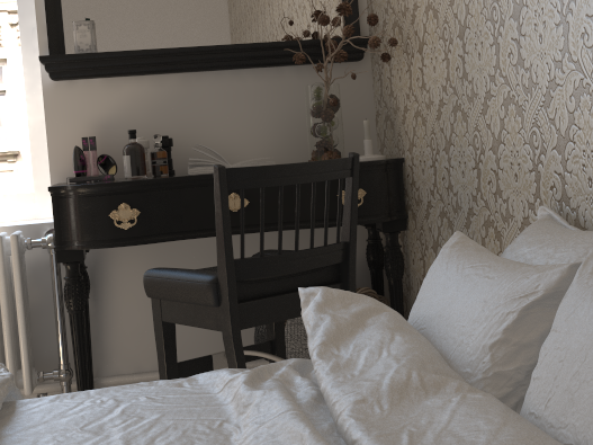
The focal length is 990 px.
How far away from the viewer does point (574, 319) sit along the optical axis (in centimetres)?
121

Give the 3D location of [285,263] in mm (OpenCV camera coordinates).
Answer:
(-28, 101, 2496)

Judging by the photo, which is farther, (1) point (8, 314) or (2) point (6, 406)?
(1) point (8, 314)

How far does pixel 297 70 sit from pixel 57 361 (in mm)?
1278

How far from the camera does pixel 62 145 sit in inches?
131

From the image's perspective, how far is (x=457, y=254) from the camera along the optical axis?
5.88ft

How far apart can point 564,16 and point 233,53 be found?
164 cm

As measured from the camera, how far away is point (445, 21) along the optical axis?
2.61 m

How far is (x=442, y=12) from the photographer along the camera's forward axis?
2.62 meters

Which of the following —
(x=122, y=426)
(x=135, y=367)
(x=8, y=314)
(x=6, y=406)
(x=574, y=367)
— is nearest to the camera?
(x=574, y=367)

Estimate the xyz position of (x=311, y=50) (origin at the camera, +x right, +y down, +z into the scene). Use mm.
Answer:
(50, -590, 3379)

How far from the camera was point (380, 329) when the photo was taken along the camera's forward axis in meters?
1.63

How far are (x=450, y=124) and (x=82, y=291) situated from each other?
1.23 meters

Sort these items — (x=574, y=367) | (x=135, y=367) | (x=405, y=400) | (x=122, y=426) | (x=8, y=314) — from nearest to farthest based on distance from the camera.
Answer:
(x=574, y=367) < (x=405, y=400) < (x=122, y=426) < (x=8, y=314) < (x=135, y=367)

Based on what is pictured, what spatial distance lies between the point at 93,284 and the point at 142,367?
1.08ft

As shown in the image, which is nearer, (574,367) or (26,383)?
(574,367)

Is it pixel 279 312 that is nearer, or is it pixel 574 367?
pixel 574 367

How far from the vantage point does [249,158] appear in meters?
3.42

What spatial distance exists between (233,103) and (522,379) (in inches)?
84.3

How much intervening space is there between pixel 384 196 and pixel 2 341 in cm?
136

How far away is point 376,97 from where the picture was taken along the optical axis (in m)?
3.44

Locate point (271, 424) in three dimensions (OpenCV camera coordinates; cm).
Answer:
(-3, 27, 137)

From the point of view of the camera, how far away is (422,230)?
9.89 ft
